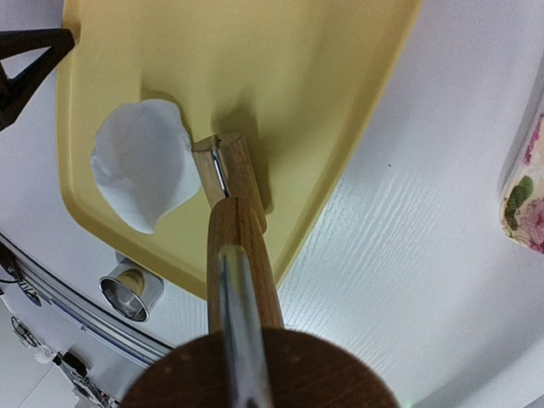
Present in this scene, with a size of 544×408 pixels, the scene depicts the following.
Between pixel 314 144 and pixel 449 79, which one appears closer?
pixel 449 79

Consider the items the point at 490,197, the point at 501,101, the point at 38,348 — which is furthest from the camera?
the point at 38,348

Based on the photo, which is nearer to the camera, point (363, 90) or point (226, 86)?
point (363, 90)

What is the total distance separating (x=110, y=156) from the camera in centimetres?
14.0

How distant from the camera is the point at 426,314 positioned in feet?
0.631

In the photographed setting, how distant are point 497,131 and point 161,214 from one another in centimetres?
19.7

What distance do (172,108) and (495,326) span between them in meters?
0.294

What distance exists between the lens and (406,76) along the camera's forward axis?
4.91 inches

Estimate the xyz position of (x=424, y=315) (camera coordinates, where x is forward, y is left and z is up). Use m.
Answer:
(0.193, -0.123, -0.086)

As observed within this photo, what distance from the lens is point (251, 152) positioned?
0.168 metres

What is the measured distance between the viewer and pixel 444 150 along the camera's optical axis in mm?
136

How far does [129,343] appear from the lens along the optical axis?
358 mm

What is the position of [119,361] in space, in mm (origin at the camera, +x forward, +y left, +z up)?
(422, 258, -277)

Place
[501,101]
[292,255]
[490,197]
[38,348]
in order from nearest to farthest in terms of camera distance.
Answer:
1. [501,101]
2. [490,197]
3. [292,255]
4. [38,348]

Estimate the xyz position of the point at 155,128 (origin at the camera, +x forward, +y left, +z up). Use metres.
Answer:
(0.151, 0.061, 0.042)

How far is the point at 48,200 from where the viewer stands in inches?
10.80

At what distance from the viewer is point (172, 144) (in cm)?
15.7

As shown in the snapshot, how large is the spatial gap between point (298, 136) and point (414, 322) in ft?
0.560

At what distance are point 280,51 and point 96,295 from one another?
37.5 centimetres

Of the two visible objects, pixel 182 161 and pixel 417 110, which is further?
pixel 182 161

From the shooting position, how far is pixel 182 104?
16.7 centimetres

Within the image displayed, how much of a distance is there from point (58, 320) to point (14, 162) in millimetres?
355

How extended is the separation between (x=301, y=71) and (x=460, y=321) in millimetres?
217
